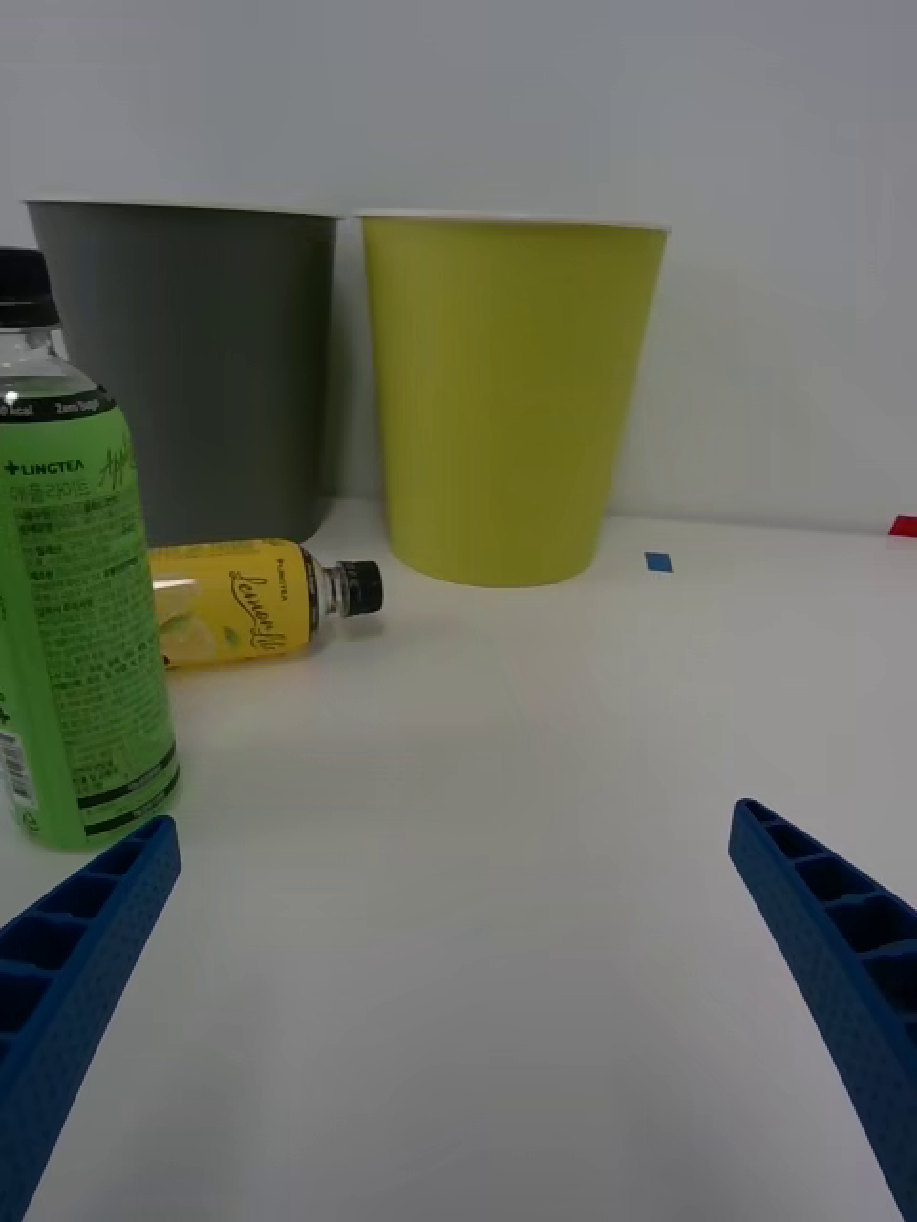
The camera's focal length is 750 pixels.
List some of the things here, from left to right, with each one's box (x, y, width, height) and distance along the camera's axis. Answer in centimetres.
- green bottle: [0, 248, 178, 602]; 26.5 cm
- dark gray bucket: [29, 200, 307, 344]; 45.6 cm
- yellow bottle: [149, 540, 233, 128]; 38.7 cm
- yellow bucket: [363, 214, 304, 372]; 44.1 cm

